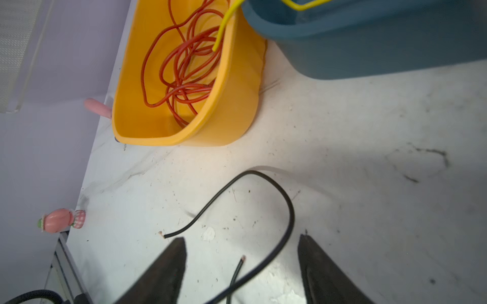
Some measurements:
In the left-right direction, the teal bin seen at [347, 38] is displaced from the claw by 0.051m to the right.
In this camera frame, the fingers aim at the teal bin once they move up.
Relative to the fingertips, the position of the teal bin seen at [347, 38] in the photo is higher.
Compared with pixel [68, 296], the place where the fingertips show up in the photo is higher.
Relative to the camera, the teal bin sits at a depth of 0.080m.
